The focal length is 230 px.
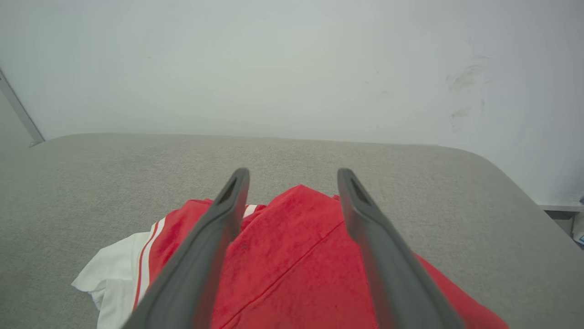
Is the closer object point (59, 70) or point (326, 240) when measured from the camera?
point (326, 240)

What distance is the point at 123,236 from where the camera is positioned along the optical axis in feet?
0.906

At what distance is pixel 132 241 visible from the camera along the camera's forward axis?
24.5 centimetres

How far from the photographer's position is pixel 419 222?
11.37 inches

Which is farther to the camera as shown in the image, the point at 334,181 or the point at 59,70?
the point at 59,70

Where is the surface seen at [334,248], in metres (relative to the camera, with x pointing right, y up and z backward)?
(0.041, -0.080, -0.206)

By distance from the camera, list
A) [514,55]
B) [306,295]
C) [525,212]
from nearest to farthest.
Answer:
[306,295], [525,212], [514,55]

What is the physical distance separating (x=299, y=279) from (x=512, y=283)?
232 mm

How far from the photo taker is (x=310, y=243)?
207 millimetres

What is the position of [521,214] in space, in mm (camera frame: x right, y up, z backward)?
(331, -76, -302)

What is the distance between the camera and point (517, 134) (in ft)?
1.906

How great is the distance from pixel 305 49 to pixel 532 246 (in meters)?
0.547

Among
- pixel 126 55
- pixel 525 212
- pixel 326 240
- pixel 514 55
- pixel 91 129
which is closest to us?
pixel 326 240

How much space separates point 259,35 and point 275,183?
1.302 ft

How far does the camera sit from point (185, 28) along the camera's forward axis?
55.7 cm

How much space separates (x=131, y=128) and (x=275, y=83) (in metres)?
0.526

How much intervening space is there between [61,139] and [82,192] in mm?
368

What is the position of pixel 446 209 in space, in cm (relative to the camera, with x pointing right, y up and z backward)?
(22.1, -6.7, -30.9)

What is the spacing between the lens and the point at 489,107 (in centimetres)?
55.7

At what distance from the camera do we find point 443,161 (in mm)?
418

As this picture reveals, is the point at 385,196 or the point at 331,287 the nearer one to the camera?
the point at 331,287

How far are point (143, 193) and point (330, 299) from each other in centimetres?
31.2

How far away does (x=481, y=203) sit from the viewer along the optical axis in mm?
321
